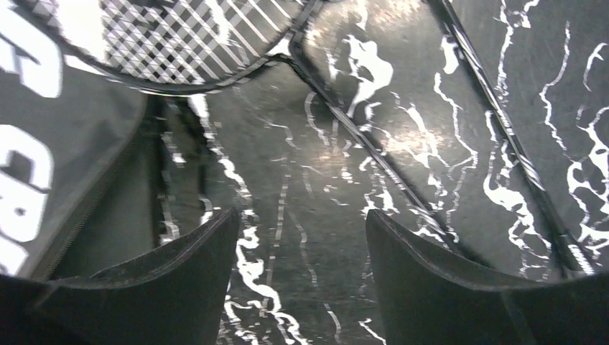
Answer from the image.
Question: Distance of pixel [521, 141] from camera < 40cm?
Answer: yes

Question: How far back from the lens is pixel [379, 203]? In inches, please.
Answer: around 9.7in

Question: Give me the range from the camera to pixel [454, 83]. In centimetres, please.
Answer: around 20.3cm

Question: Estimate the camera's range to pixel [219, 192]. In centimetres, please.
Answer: around 25.9cm

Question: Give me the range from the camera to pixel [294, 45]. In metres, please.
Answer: around 0.206m

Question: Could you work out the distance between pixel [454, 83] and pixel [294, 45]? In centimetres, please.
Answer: around 10.9cm

